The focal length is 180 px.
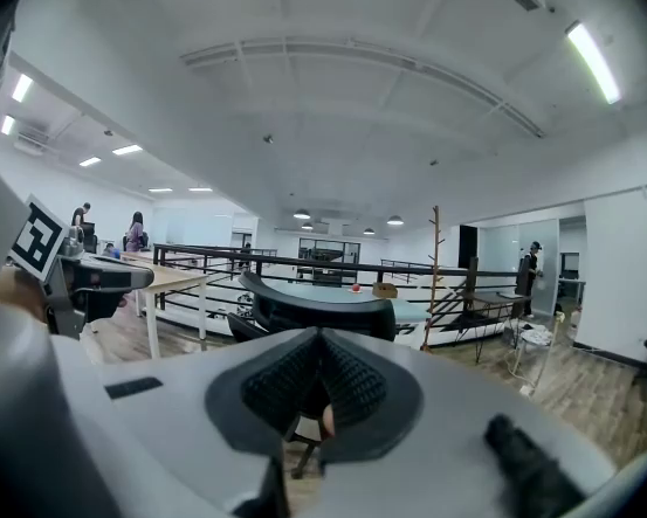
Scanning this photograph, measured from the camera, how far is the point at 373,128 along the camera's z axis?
9.183 ft

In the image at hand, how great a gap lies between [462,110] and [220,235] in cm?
715.1

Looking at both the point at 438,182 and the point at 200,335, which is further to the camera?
the point at 438,182

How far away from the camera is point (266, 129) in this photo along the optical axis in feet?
9.596

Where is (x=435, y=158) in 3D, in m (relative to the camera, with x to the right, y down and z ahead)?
(2.604, -2.251, 3.292)

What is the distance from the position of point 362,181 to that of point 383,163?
3.182 feet

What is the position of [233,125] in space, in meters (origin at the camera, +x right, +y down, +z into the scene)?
(-1.714, -2.505, 2.584)

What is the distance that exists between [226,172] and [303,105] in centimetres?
202.5

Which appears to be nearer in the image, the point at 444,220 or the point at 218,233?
the point at 444,220

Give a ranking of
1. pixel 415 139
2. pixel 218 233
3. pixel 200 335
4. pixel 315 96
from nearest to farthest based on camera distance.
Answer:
pixel 200 335 → pixel 315 96 → pixel 415 139 → pixel 218 233

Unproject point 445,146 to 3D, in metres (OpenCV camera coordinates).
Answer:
(2.598, -2.306, 2.877)

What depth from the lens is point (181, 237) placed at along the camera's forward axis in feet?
17.269

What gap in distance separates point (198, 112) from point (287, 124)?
1.643m

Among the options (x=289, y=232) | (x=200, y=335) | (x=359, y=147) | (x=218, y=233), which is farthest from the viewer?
(x=289, y=232)

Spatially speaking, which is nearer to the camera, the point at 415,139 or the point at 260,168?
the point at 415,139

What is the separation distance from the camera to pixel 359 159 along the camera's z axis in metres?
3.807

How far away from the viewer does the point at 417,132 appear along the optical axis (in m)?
2.702

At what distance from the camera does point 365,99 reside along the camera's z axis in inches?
86.32

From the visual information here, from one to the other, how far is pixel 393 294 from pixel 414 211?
4784 mm

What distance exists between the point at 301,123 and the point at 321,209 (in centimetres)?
406.3

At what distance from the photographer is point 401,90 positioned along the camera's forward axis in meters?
1.879

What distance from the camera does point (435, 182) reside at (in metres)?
4.197

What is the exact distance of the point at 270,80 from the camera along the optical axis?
1.849 meters
